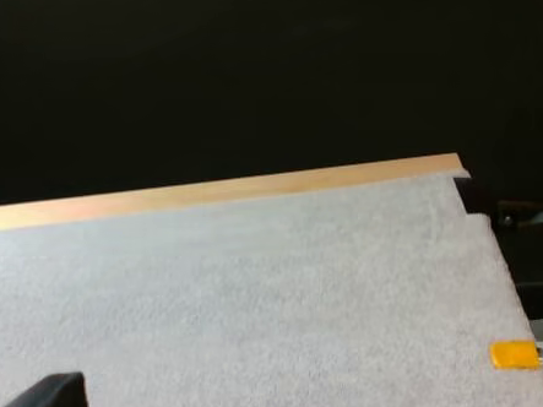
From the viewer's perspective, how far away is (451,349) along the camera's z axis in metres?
0.590

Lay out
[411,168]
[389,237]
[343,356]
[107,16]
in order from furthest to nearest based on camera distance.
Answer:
1. [107,16]
2. [411,168]
3. [389,237]
4. [343,356]

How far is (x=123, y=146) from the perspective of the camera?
4.028 ft

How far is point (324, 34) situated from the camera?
115.5cm

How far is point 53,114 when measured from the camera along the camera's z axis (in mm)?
1202

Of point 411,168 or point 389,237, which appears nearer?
point 389,237

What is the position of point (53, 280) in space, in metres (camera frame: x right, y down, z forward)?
(-0.217, 0.077, 0.749)

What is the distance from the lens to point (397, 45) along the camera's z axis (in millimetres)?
1162

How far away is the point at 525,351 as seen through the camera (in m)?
0.575

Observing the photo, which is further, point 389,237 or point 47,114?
point 47,114

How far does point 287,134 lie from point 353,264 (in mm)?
547

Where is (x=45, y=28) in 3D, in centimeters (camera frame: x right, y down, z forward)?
(-33.9, -26.2, 116.0)

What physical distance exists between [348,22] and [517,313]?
653mm

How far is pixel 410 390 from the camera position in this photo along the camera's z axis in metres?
0.558

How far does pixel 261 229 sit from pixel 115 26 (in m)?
0.531

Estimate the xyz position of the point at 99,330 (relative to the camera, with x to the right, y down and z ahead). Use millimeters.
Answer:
(-154, 114, 672)

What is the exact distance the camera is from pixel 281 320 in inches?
25.50

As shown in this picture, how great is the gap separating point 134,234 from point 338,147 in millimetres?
514

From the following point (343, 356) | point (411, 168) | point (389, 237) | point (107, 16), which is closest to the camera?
point (343, 356)

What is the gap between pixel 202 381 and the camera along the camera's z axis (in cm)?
59.7

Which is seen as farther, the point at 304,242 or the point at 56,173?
the point at 56,173

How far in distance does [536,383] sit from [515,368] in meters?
0.020

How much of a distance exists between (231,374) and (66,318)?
0.607 feet
